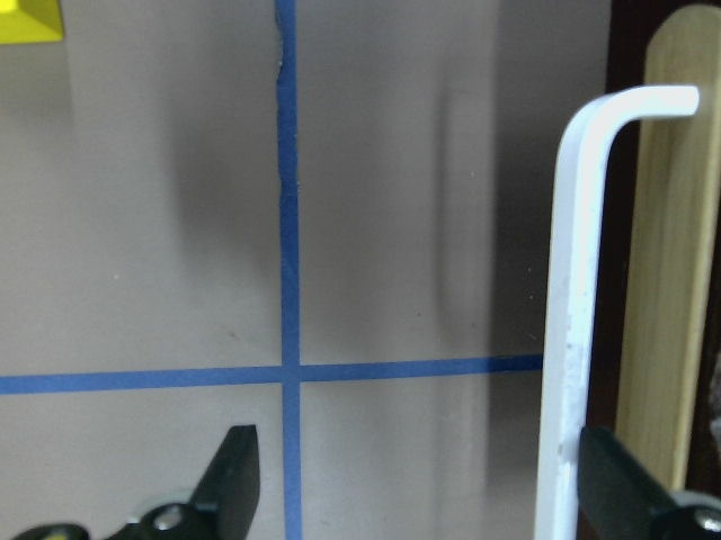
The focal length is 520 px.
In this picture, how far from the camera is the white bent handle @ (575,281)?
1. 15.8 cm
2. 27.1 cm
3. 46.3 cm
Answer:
1. 15.8 cm
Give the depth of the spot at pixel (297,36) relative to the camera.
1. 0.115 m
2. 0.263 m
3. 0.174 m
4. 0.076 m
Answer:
2. 0.263 m
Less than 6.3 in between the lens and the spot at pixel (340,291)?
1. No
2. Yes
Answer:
1. No
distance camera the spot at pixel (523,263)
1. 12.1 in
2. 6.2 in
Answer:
1. 12.1 in
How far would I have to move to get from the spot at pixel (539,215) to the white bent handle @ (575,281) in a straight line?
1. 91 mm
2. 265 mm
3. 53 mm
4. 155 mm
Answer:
4. 155 mm
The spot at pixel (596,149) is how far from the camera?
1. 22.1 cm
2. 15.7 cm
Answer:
2. 15.7 cm
